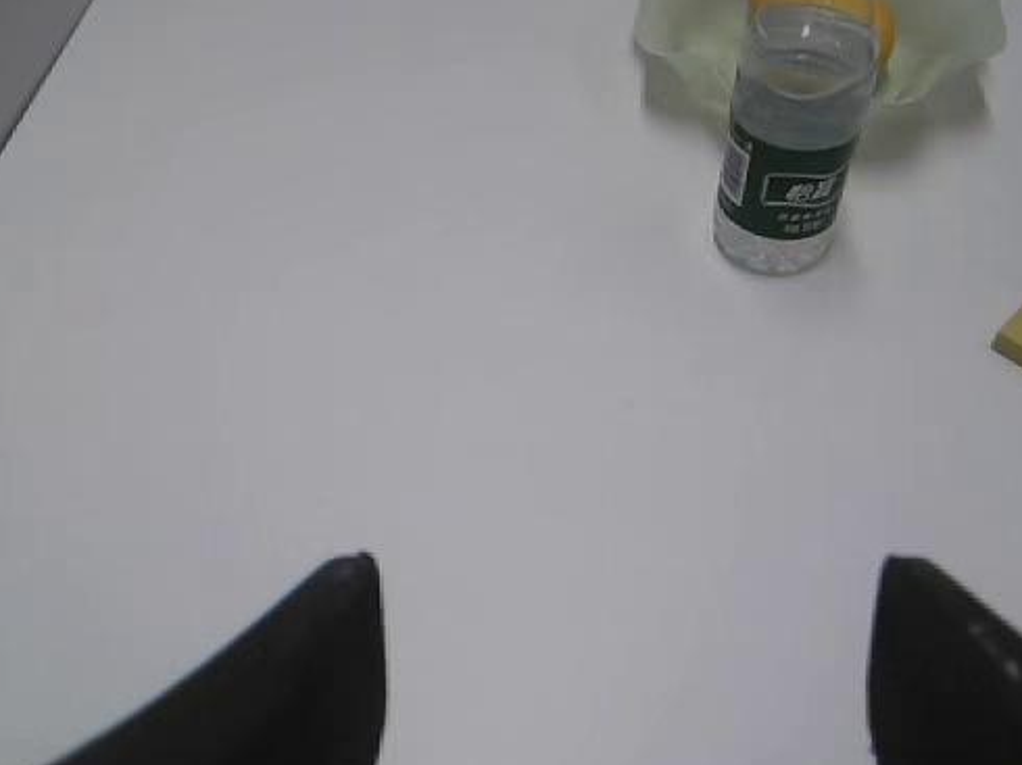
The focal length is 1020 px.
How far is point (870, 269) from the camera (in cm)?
50.4
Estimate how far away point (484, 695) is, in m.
0.358
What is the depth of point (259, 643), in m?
0.095
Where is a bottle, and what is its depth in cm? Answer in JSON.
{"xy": [801, 94], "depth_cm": 42.8}
